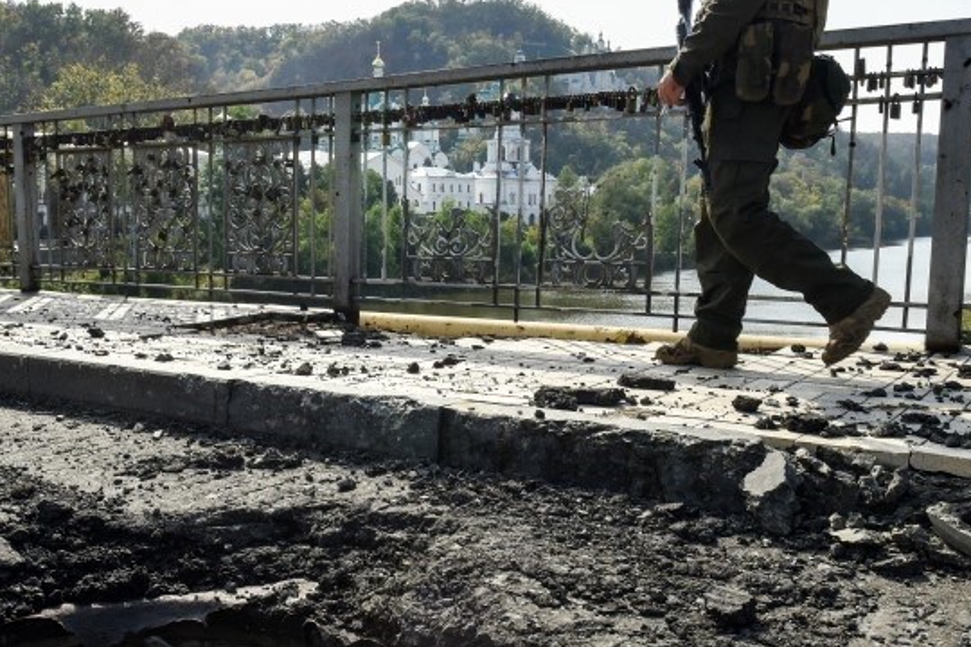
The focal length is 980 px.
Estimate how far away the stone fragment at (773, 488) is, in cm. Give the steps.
Opposite edges: (772, 450), (772, 534)
Actual size ≈ 24.1 cm
Apparent size = 534 - 450 = 84 px
Distance from the camera = focal length × actual size / apparent size = 980 × 24.1 / 84 = 281.2 cm
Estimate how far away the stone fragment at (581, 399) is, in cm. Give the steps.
Opposite edges: (532, 398), (629, 398)
Actual size ≈ 36.0 cm
Apparent size = 629 - 532 = 97 px
Distance from the camera = focal length × actual size / apparent size = 980 × 36.0 / 97 = 363.7 cm
